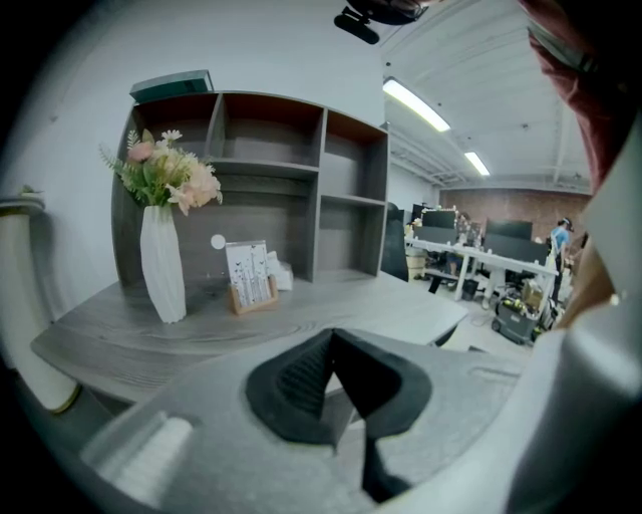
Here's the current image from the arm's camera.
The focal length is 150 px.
Operator: For this image, determine the depth of pixel (407, 173).
Robot: 3.521 metres
Operator: how much behind pixel (387, 133) is pixel (393, 135)
Robot: 1.792 metres
Operator: From the camera's point of view, which is nearer: pixel (342, 265) or the small card stand at (249, 274)?
Robot: the small card stand at (249, 274)
Operator: depth check: pixel (258, 144) beyond pixel (338, 269)? Reply YES or NO.
Robot: NO
